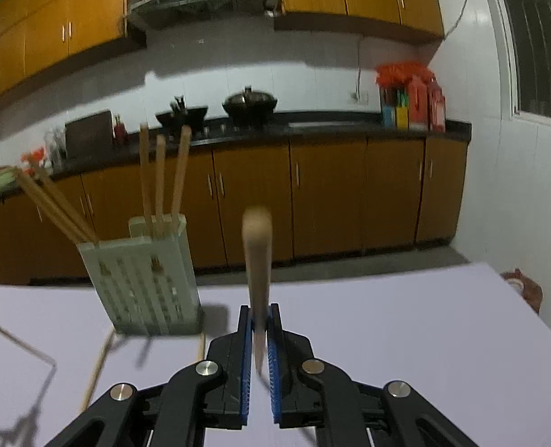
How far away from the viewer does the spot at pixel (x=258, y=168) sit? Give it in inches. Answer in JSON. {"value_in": 54.0}
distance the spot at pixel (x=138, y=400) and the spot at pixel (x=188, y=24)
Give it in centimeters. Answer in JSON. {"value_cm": 210.3}
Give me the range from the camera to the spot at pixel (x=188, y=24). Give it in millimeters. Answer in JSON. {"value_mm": 1484}
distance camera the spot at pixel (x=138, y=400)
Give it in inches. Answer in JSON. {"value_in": 2.3}
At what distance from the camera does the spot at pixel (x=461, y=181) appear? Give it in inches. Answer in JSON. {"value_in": 59.7}
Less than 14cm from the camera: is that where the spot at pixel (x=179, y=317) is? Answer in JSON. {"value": false}
